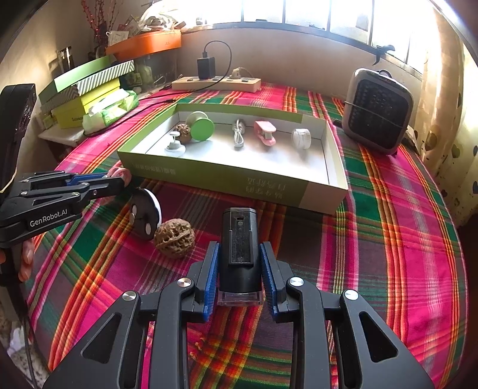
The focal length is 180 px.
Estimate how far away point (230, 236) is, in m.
0.114
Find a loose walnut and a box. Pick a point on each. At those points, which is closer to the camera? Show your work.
Loose walnut: pixel (175, 241), depth: about 12.1 cm
Box: pixel (239, 182), depth: about 16.2 cm
Depths: 12.1 < 16.2
Closer: loose walnut
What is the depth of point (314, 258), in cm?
13.6
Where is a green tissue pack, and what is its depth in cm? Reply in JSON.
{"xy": [110, 112], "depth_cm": 29.2}
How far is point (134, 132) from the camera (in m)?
0.281
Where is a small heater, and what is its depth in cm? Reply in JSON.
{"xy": [378, 111], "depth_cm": 20.1}
